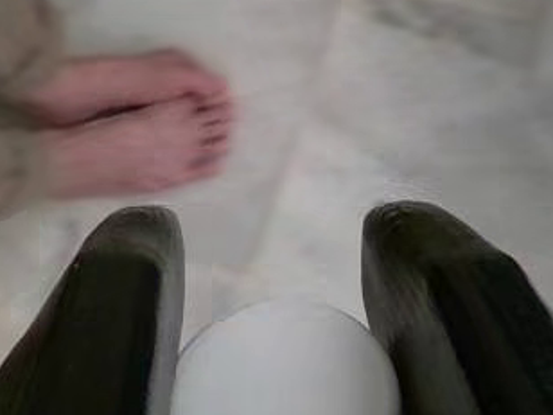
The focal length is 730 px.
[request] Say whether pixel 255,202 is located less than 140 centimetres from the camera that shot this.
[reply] yes
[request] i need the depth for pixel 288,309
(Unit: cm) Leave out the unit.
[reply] 9.1
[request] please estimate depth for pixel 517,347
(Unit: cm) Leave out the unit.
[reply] 6.6
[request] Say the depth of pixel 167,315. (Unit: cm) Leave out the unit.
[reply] 7.9
